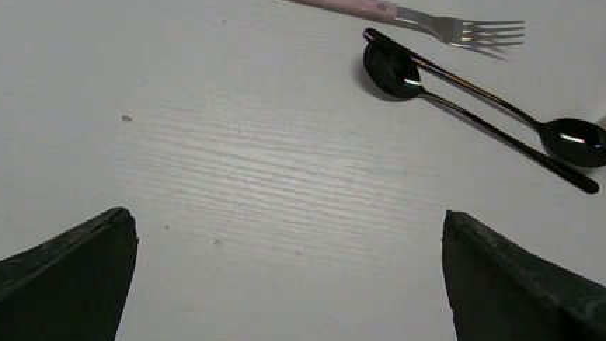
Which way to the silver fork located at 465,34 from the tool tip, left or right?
Right
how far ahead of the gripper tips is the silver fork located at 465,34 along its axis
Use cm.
27.4 centimeters
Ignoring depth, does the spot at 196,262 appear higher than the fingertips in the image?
No
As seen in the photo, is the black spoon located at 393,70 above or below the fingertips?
Above
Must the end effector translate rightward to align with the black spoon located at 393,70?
Yes
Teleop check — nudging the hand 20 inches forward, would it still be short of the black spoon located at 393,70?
No
